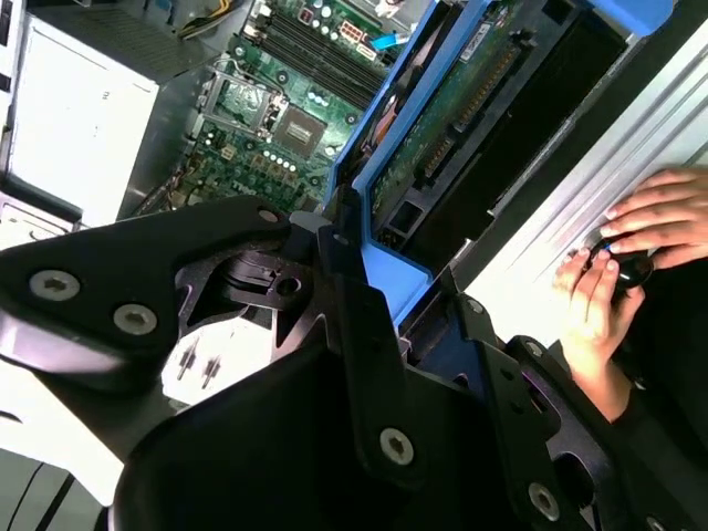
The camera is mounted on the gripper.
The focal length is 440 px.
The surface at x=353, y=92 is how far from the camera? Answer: around 40.9 cm
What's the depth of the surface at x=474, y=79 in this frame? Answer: around 11.9 cm
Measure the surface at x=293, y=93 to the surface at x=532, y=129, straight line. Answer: around 33.9 cm
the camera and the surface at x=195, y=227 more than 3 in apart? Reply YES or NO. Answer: YES
